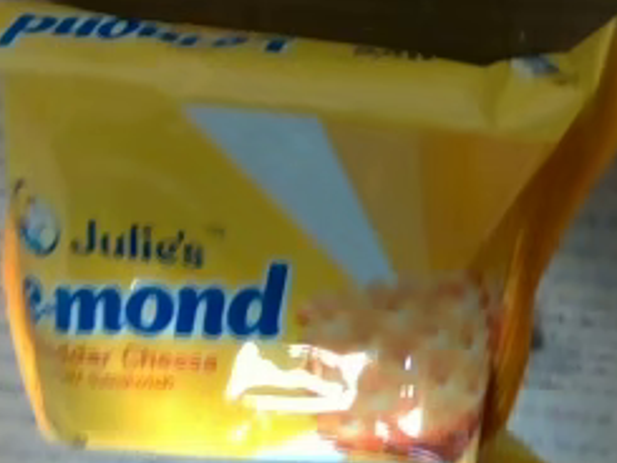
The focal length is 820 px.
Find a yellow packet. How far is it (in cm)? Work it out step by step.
Position in the image: (298, 197)
Endpoints: (296, 460), (306, 42)
Apparent size = sqrt((306 - 296)**2 + (460 - 42)**2) = 418 px
Physical size ~ 4.7 cm
Depth = focal length * physical size / apparent size = 820 * 4.7 / 418 = 9.2 cm
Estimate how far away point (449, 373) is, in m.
0.088
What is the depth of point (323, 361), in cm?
8.9
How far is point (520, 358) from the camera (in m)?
0.092
